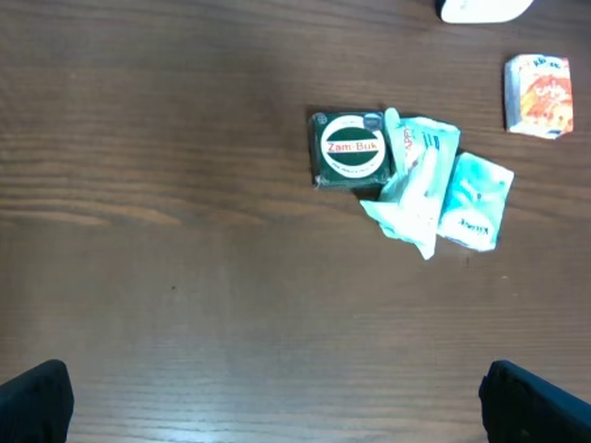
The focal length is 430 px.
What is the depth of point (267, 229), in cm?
36.9
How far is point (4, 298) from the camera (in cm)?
33.9
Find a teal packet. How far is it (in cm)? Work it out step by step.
Location: (483, 180)
Endpoints: (465, 244), (486, 161)
Size in the image = √((486 - 465)² + (244 - 161)²) = 86 px
True size ≈ 7.7 cm
Distance = focal length × true size / size in the image = 430 × 7.7 / 86 = 38.5 cm
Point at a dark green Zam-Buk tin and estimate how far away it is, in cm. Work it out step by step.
Location: (349, 152)
Endpoints: (348, 113), (353, 187)
Size in the image = √((353 - 348)² + (187 - 113)²) = 74 px
True size ≈ 6.5 cm
Distance = focal length × true size / size in the image = 430 × 6.5 / 74 = 37.8 cm
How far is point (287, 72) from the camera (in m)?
0.395
